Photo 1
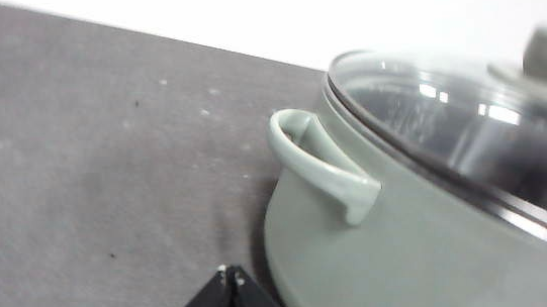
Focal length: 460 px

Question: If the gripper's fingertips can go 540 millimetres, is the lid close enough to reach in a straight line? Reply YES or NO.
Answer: YES

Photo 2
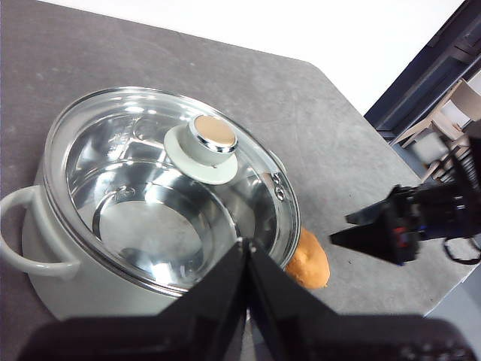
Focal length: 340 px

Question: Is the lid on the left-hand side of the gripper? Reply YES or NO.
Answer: YES

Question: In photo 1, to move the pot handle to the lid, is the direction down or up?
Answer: up

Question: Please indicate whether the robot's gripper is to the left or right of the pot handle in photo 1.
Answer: left

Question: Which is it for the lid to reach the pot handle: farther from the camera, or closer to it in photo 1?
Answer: closer

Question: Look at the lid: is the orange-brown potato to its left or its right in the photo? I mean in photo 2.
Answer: right

